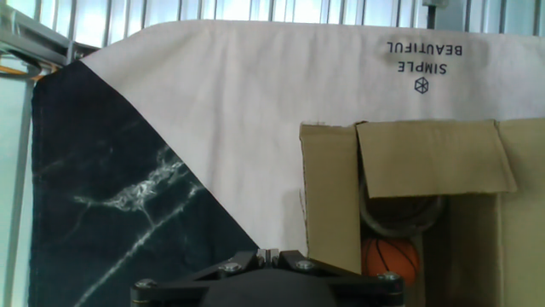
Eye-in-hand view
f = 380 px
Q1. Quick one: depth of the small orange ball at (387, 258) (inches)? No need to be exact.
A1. Measured from the camera, the small orange ball at (387, 258) is 14 inches away.

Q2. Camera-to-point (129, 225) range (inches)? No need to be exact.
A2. Point (129, 225) lies at roughly 17 inches from the camera.

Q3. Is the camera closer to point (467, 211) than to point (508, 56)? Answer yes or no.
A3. Yes.

